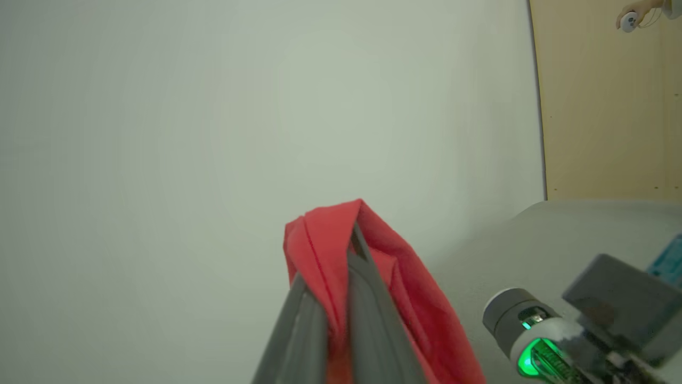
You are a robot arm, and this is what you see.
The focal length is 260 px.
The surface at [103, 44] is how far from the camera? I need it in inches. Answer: approximately 15.0 in
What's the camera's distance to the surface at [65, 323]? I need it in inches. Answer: approximately 14.2 in
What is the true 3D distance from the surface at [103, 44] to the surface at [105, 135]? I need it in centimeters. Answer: approximately 14.3 cm
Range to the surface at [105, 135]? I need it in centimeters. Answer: approximately 39.1 cm
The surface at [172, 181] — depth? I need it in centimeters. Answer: approximately 43.9 cm
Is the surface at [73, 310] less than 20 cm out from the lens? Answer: no
